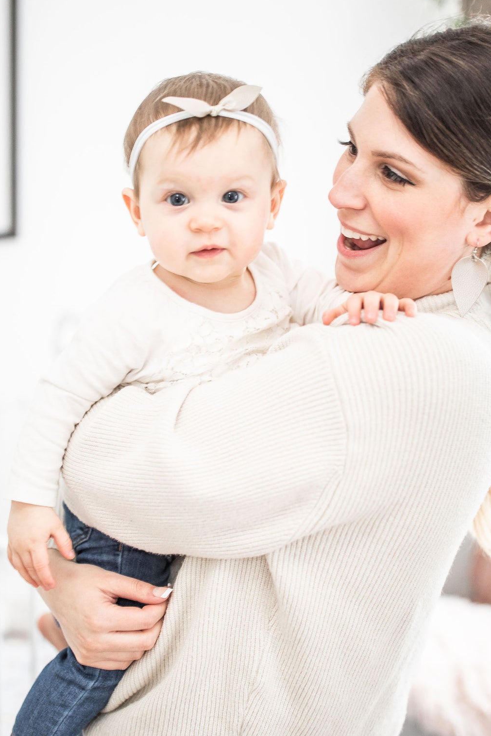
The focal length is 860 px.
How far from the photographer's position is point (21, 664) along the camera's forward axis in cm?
215

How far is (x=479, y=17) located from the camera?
3.30 feet

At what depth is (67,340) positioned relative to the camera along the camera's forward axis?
9.32 ft

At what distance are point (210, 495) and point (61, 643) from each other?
0.54 m

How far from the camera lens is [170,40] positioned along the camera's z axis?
2705 millimetres

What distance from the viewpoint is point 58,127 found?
262 cm

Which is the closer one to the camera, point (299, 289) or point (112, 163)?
point (299, 289)

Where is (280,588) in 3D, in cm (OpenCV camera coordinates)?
(3, 19, 75)

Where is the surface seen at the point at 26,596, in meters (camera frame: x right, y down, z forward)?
(-0.58, 0.60, 2.26)

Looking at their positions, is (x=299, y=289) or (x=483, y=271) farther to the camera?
(x=299, y=289)

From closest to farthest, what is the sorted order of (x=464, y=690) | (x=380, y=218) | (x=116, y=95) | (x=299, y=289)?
(x=380, y=218) < (x=299, y=289) < (x=464, y=690) < (x=116, y=95)

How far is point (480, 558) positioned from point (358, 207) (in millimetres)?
1697

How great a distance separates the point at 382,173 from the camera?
2.87 ft

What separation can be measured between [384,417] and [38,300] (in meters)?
2.16

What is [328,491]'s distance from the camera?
2.33 ft

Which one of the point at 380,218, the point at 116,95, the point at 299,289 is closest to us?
the point at 380,218

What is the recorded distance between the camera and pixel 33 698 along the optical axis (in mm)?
925

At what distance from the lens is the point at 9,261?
264 centimetres

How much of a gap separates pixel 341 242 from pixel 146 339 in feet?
0.79

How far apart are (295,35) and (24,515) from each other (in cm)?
237

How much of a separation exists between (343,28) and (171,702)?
2.59 metres

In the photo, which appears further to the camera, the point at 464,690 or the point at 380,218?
the point at 464,690

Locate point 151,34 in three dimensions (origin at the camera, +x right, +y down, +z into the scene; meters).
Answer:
(-0.29, -1.04, 2.68)
